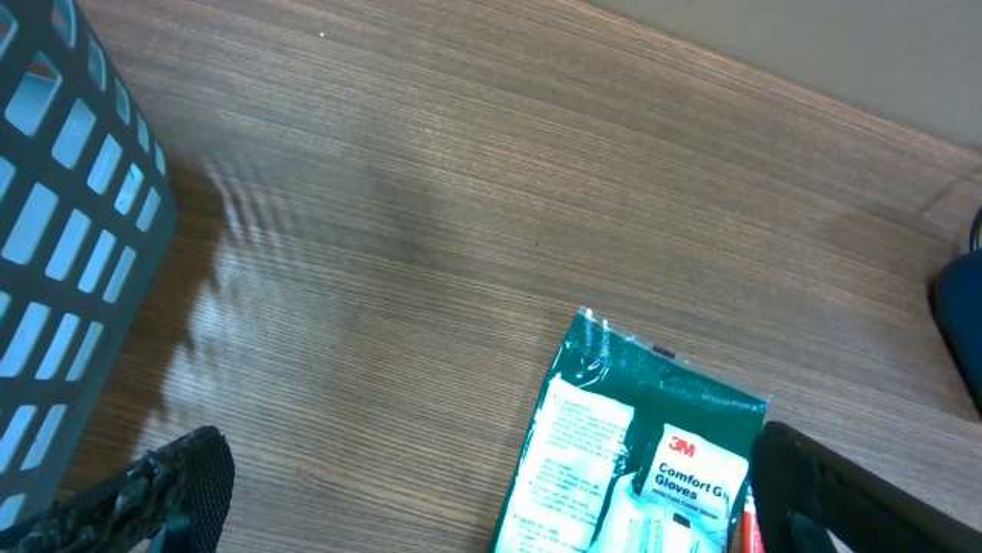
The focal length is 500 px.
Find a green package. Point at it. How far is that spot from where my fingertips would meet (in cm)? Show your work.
Where the fingertips would meet: at (487, 454), depth ≈ 9.5 cm
Green package: at (629, 483), depth ≈ 28.1 cm
Ahead = object depth - fingertip depth = 28.1 - 9.5 = 18.6 cm
Right of the fingertips ≈ 7.9 cm
Down from the fingertips ≈ 8.3 cm
Total distance = √(ahead² + right² + down²) = √(18.6² + 7.9² + 8.3²) = 21.8 cm
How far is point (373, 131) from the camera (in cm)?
33.2
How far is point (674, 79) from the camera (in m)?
0.387
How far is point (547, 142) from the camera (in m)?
0.352
